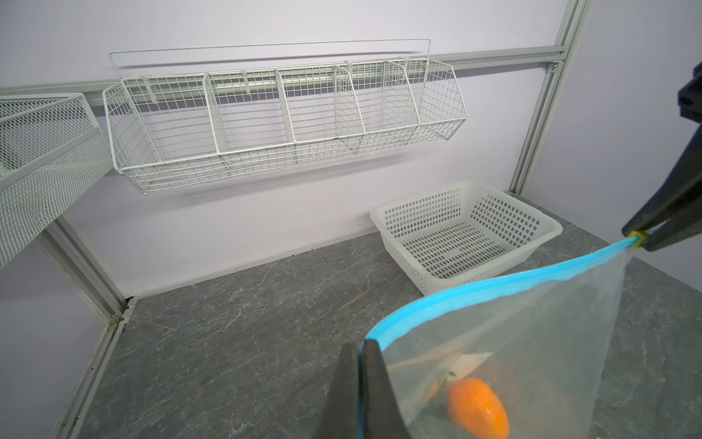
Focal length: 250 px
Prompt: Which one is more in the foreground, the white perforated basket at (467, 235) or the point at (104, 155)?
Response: The point at (104, 155).

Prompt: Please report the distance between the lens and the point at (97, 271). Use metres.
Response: 0.507 m.

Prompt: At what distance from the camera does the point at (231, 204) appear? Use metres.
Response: 0.558 m.

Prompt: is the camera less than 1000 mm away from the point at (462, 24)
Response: Yes.

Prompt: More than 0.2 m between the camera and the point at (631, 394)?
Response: Yes.

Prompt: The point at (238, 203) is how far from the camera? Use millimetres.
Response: 564 mm.

